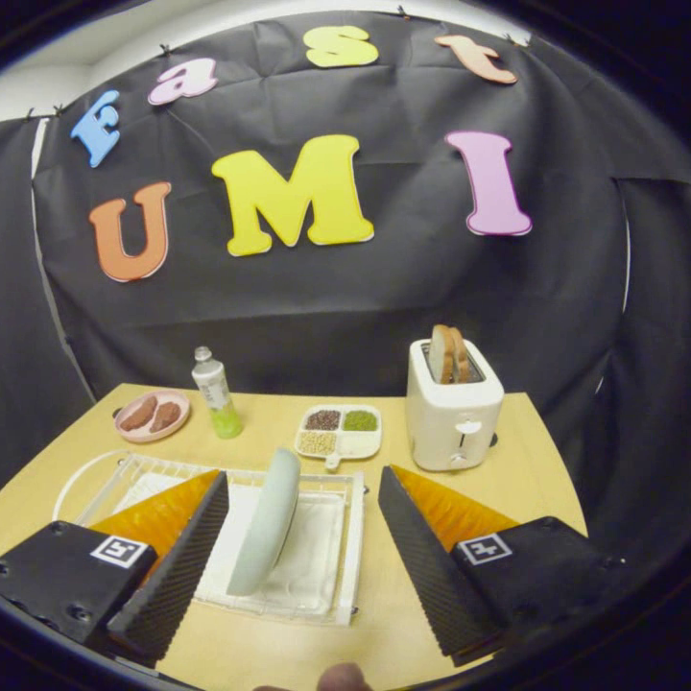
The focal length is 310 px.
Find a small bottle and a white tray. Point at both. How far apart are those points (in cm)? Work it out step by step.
Small bottle: at (216, 393), depth ≈ 57.2 cm
White tray: at (340, 431), depth ≈ 59.0 cm
Gap in the image plane ≈ 25.4 cm
Depth gap = 59.0 − 57.2 = 1.8 cm
Distance = √(gap in the image plane² + depth gap²) = √(25.4² + 1.8²) = 25.5 cm
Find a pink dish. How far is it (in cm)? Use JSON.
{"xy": [152, 416], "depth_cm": 68.0}
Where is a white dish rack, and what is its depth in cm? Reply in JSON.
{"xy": [297, 537], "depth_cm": 35.4}
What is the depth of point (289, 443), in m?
0.582
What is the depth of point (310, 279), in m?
0.705
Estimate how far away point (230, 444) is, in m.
0.586
